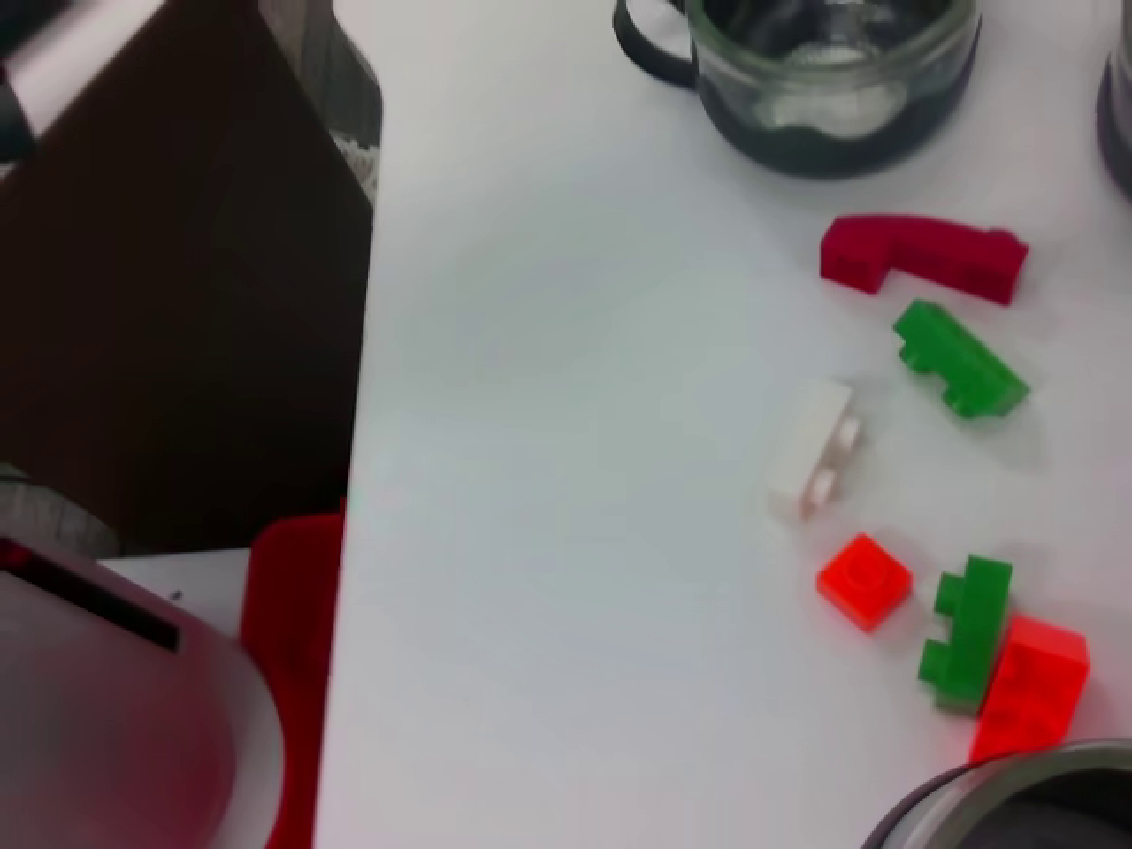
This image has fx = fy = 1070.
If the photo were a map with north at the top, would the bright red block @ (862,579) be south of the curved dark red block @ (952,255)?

yes

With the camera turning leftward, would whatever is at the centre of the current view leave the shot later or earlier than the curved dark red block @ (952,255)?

later

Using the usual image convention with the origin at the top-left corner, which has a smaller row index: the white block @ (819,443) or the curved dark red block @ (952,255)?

the curved dark red block

